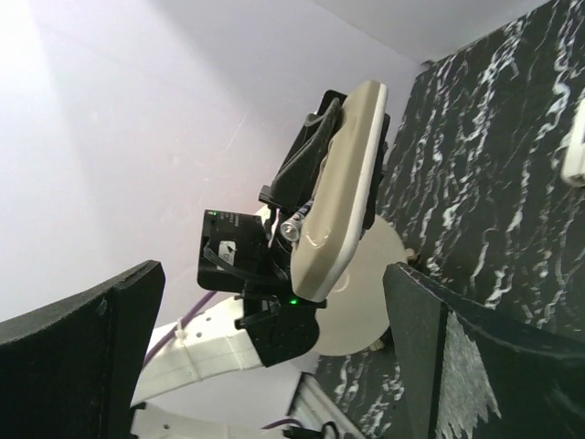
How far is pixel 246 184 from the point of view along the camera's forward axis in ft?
2.62

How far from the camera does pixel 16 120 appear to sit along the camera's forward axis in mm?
673

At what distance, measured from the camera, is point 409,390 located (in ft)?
0.39

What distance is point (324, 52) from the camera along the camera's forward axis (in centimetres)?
84.5

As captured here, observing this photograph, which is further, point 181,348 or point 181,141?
point 181,141

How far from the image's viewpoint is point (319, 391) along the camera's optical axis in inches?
29.99

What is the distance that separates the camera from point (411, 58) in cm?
90.0

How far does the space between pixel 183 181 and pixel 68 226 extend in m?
0.22

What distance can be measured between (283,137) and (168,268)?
0.35m

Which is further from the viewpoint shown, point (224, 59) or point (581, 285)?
point (224, 59)

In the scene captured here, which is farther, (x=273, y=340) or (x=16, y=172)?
(x=16, y=172)

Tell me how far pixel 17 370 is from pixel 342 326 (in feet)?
1.78

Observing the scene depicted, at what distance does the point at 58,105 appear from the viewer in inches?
27.24

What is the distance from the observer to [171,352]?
14.76 inches

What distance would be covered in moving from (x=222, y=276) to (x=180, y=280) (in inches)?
17.52

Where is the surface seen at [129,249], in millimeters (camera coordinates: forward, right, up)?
(731, -303, -55)

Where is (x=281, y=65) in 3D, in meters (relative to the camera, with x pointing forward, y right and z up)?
(0.817, -0.022, 0.316)
